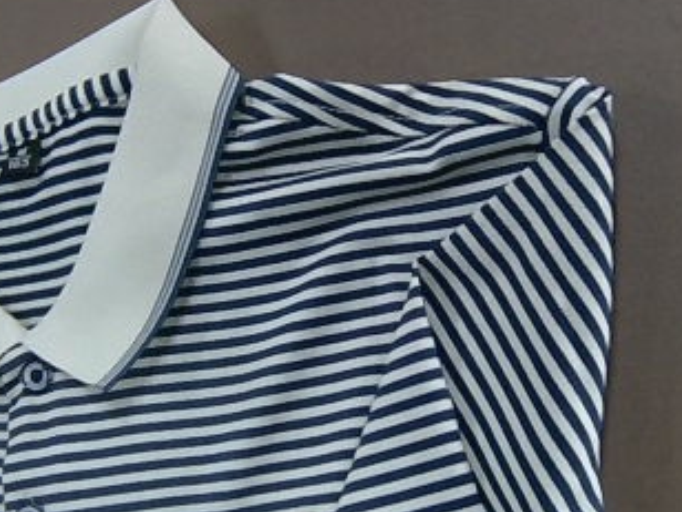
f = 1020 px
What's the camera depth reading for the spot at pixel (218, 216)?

Roughly 33.9 centimetres

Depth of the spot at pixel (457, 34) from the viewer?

Roughly 32.5 centimetres

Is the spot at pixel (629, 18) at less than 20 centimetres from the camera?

No

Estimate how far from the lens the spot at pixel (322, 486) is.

Roughly 31.2 centimetres

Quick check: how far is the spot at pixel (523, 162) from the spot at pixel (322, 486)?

Roughly 11.5 centimetres

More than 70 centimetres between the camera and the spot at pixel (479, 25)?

No

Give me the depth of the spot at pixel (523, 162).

Roughly 30.1 centimetres

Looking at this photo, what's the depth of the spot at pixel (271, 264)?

Roughly 33.5 centimetres

